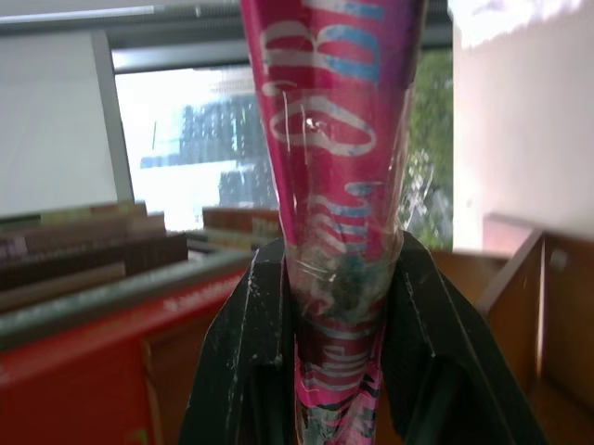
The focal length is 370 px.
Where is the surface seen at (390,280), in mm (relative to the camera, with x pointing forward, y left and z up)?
(67, -17, -10)

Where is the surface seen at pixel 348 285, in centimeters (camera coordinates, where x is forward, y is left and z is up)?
(6.4, -0.9, -1.1)

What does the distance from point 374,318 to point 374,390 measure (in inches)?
0.90

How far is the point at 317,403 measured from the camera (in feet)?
0.268

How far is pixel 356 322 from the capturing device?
0.221 feet

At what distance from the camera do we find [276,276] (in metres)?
0.068

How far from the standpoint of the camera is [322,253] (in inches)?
2.47

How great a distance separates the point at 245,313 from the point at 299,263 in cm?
1.3

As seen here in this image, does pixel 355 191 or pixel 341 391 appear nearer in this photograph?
pixel 355 191

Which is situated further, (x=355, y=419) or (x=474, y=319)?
(x=355, y=419)

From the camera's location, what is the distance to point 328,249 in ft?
0.204

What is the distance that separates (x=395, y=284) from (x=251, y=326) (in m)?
0.027

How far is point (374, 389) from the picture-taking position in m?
0.080

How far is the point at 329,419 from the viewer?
0.275 ft

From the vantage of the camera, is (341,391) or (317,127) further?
(341,391)

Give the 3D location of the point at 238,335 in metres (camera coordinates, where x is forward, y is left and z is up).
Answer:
(0.061, 0.010, -0.019)

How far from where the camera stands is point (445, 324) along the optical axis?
2.34 inches

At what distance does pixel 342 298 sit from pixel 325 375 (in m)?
0.022

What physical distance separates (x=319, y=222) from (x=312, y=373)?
0.036 metres

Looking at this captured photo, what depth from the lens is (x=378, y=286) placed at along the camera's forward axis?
0.065 m
